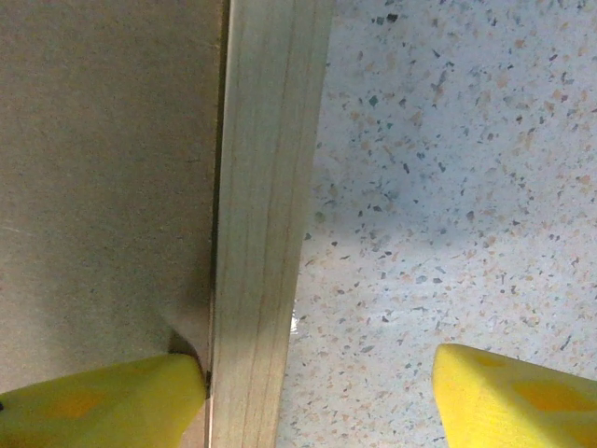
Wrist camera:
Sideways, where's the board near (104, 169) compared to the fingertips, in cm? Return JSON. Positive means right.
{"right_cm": -4.3}
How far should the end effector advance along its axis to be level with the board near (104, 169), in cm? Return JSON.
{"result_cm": 0.7}
